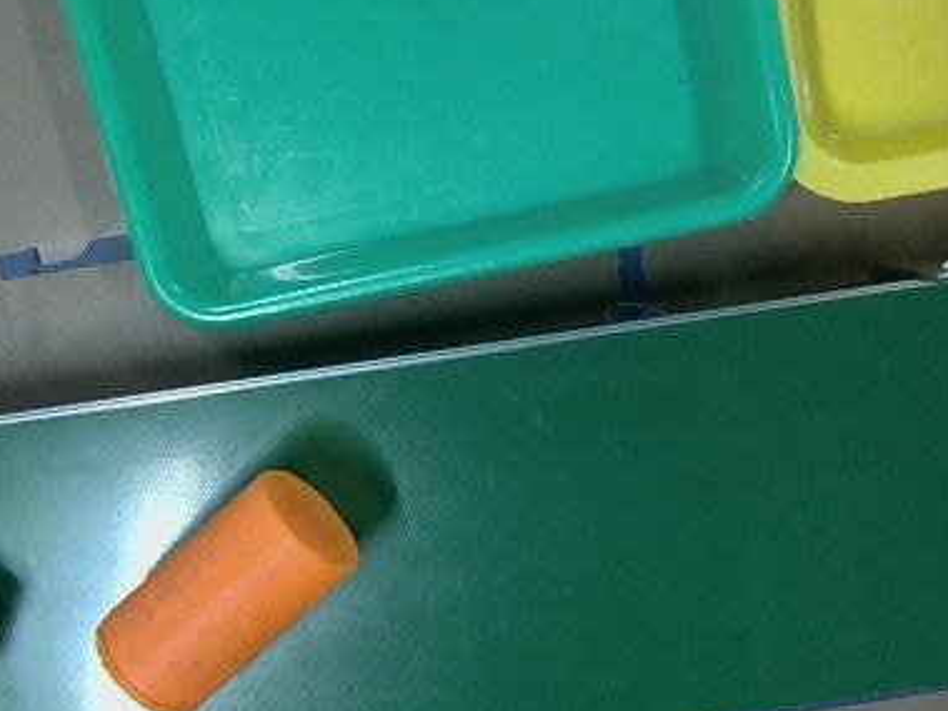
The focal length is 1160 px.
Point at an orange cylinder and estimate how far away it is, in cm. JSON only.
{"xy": [278, 547], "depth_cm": 38.4}
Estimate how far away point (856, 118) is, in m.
0.454
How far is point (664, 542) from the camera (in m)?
0.418
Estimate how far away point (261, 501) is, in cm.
38.8
